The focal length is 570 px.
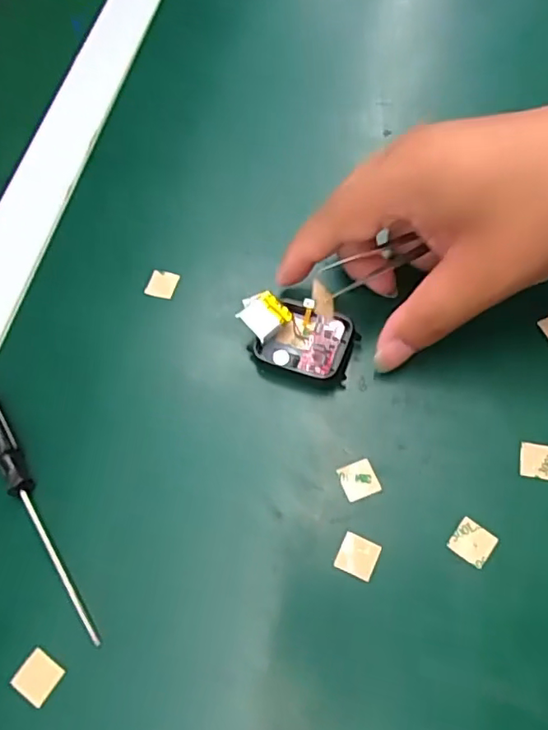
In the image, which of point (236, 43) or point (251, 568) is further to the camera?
point (236, 43)

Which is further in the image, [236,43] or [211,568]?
[236,43]

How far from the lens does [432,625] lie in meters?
0.223

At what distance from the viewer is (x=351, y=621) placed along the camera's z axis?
0.227 m

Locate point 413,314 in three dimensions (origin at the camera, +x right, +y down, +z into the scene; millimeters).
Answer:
(60, -22, 249)

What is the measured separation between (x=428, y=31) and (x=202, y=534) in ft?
1.198

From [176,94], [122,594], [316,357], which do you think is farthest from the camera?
[176,94]

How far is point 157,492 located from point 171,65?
0.920 ft

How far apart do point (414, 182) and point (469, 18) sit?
255mm

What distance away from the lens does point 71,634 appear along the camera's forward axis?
0.232 metres

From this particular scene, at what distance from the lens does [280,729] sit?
212 millimetres

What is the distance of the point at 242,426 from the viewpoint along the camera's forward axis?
269mm

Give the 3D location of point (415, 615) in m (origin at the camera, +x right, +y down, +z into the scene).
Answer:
(0.056, 0.099, 0.226)

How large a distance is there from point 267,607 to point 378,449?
82mm

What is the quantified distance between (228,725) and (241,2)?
0.436 meters

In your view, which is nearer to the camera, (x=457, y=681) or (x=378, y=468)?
(x=457, y=681)

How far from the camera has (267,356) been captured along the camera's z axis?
0.899 ft

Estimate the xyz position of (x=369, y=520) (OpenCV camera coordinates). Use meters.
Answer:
(0.040, 0.066, 0.243)

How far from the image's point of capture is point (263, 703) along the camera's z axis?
217 millimetres

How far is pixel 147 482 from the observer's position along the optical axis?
257 mm

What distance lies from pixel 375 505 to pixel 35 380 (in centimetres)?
17.1

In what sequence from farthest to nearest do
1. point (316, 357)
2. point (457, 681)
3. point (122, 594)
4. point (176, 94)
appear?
1. point (176, 94)
2. point (316, 357)
3. point (122, 594)
4. point (457, 681)

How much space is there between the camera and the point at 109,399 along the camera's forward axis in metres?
0.280
